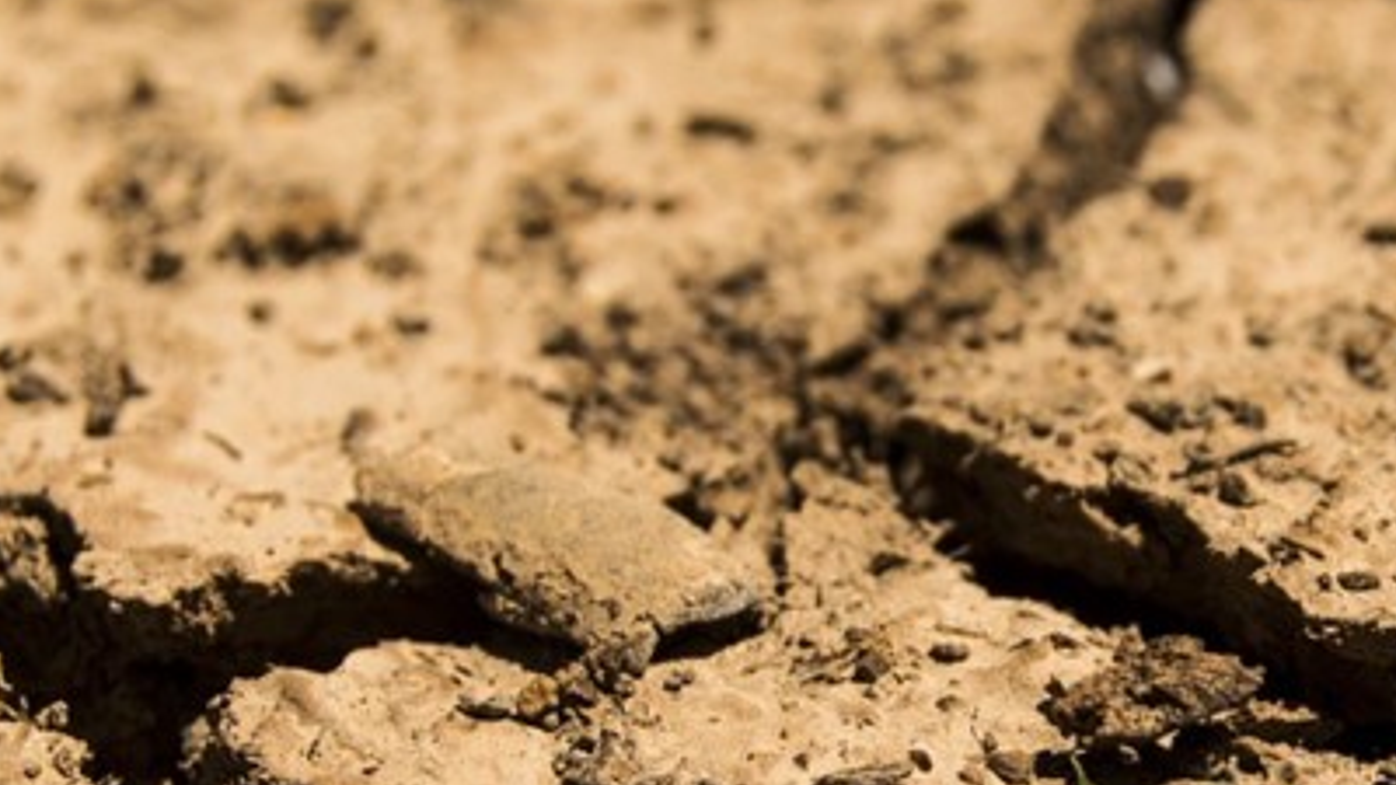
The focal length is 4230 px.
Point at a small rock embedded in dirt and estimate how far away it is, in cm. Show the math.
Position in the image: (563, 556)
Opposite edges: (357, 486), (755, 619)
Size in the image = sqrt((755 - 357)^2 + (619 - 486)^2) = 420 px
Real size ≈ 2.5 cm
Depth = focal length * real size / size in the image = 4230 * 2.5 / 420 = 25.2 cm
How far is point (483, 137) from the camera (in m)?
0.281
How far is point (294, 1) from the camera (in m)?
0.292
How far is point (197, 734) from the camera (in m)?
0.246
